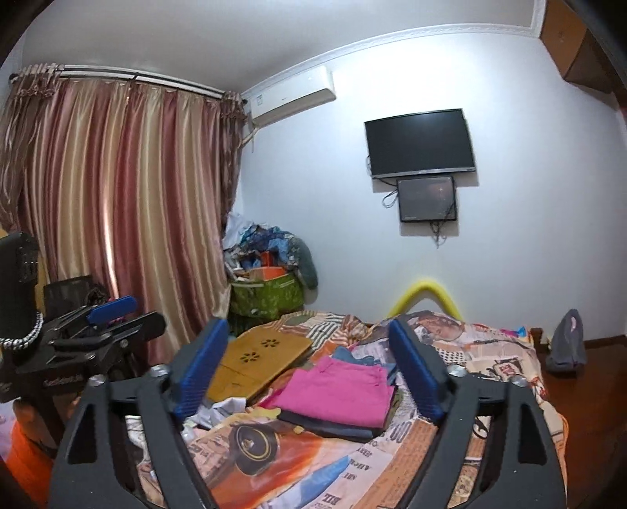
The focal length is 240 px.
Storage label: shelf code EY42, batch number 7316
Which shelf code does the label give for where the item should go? The label gives shelf code EY42.
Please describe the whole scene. This is a bedroom with a bed covered in a colorful printed sheet, with folded clothes lying on it, including a bright pink one. Striped curtains hang on the left, and a screen and an air conditioner are mounted on the pale wall. Black gripper jaws with blue pads reach in from the bottom of the view.
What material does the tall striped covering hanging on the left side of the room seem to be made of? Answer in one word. Fabric
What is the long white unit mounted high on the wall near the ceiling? It is an air conditioner.
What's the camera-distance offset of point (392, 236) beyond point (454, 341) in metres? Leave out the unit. 0.92
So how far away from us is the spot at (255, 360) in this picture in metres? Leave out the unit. 0.88
